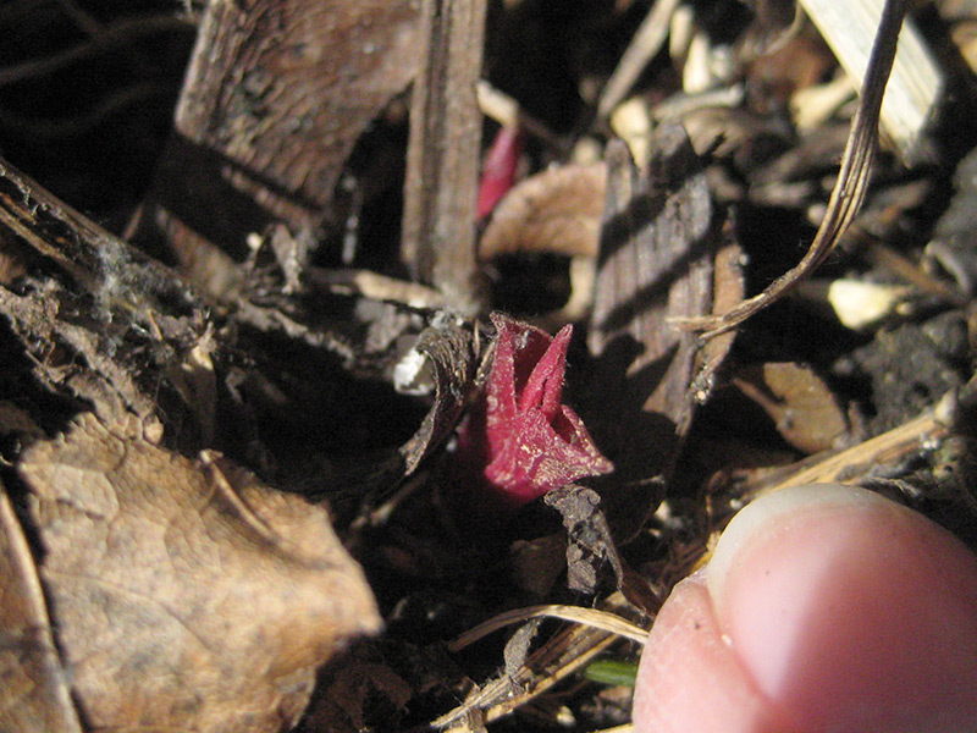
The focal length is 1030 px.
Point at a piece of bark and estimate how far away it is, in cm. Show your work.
Pixel: (651, 297)
Edges: (636, 478), (663, 128)
Size in the image = √((663 − 636)² + (478 − 128)²) = 351 px
Real size ≈ 2.2 cm
Depth = focal length × real size ÷ size in the image = 1030 × 2.2 ÷ 351 = 6.5 cm
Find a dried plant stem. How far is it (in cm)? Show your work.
Pixel: (561, 613)
Edges: (448, 645), (646, 630)
Size in the image = √((646 − 448)² + (645 − 630)²) = 199 px
Real size ≈ 1.1 cm
Depth = focal length × real size ÷ size in the image = 1030 × 1.1 ÷ 199 = 5.7 cm
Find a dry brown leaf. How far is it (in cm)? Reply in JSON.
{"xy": [550, 214], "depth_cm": 7.3}
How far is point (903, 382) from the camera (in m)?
0.07
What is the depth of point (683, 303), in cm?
6.4
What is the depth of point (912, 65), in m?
0.07
